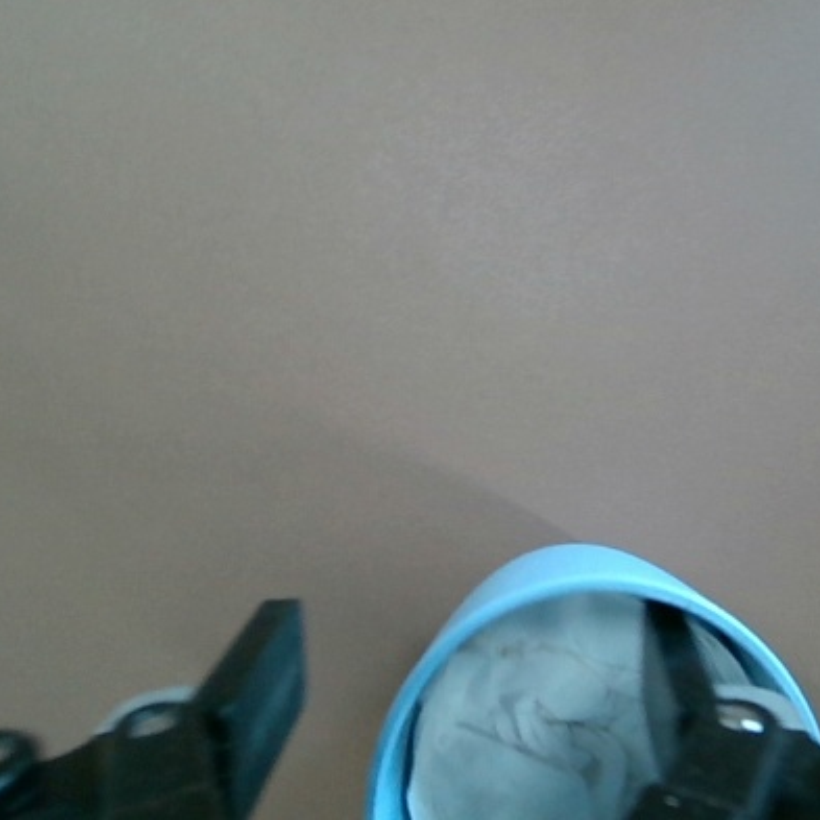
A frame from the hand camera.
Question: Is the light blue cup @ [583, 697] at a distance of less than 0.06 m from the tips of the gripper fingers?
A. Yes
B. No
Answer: A

